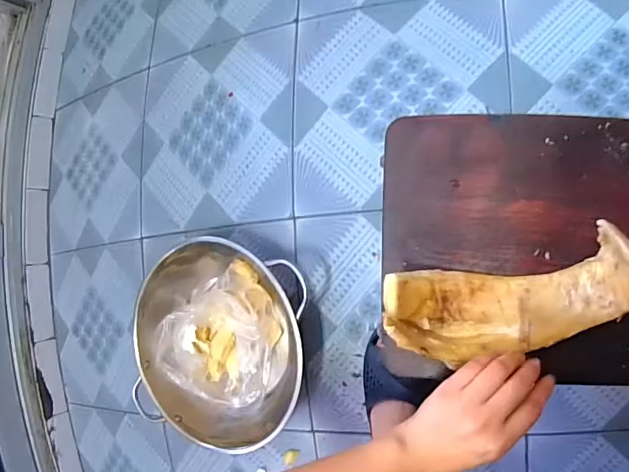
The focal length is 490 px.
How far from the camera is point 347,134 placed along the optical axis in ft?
2.180

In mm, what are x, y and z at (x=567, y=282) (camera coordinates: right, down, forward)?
(219, 39, 382)

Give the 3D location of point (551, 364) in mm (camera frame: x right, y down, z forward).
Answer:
(219, 120, 405)

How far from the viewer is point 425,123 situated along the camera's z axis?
0.464 metres

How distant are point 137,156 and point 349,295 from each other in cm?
47.3

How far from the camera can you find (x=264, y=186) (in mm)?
718

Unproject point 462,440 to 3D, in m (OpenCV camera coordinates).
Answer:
(0.107, 0.155, 0.333)

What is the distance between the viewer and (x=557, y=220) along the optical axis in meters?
0.402

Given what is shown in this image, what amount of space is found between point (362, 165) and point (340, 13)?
9.56 inches

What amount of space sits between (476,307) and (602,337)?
0.405 ft

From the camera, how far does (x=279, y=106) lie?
2.337ft

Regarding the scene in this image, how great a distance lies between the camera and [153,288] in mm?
721

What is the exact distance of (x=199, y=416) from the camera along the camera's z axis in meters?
0.680

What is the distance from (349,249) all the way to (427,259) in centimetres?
21.4

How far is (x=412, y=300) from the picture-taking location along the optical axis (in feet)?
1.362

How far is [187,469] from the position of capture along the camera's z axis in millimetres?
781

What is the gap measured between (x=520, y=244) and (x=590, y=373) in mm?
144

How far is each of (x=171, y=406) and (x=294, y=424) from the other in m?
0.200
